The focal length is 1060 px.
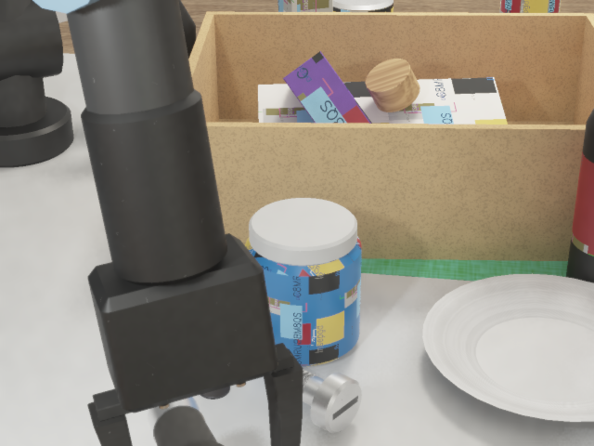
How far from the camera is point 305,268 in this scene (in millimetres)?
724

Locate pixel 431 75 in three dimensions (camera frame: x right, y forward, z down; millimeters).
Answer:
(142, 1125, -156)

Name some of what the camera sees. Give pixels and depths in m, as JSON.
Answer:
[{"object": "box", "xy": [324, 93], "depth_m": 0.903}, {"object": "cylinder", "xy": [393, 85], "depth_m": 0.957}]

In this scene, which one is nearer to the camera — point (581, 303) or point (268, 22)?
point (581, 303)

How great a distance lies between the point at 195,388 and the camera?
44.7 cm

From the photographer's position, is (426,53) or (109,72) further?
(426,53)

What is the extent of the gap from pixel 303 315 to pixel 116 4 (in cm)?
38.4

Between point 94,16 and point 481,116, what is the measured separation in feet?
2.089

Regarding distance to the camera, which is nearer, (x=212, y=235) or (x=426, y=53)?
(x=212, y=235)

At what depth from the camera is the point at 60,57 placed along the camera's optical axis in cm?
104.7

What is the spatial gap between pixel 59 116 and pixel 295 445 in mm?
679

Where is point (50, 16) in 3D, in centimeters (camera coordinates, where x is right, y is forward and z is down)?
(-23.9, 103.2, -20.1)

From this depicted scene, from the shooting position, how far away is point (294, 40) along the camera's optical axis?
1112 millimetres

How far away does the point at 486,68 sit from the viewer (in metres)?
1.119

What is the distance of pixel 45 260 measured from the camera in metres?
0.901

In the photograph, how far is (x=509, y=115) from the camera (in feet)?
3.750

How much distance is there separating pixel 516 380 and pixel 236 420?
7.78 inches

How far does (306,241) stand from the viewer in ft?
2.378
